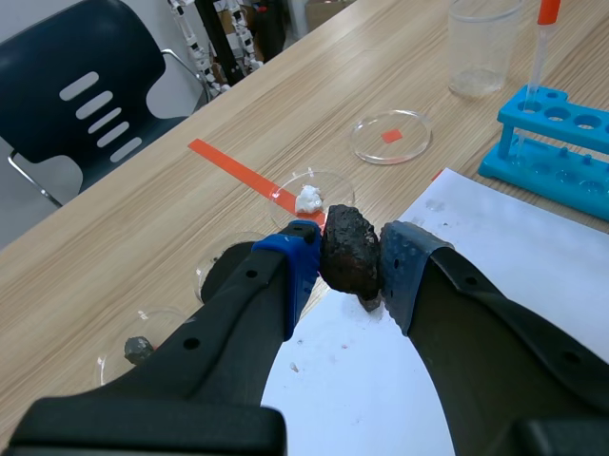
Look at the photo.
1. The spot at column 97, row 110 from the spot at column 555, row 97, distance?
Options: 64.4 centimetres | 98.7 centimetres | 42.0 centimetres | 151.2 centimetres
98.7 centimetres
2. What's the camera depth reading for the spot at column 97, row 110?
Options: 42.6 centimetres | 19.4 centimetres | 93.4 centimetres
93.4 centimetres
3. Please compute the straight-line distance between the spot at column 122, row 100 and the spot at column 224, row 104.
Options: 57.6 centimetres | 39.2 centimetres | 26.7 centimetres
57.6 centimetres
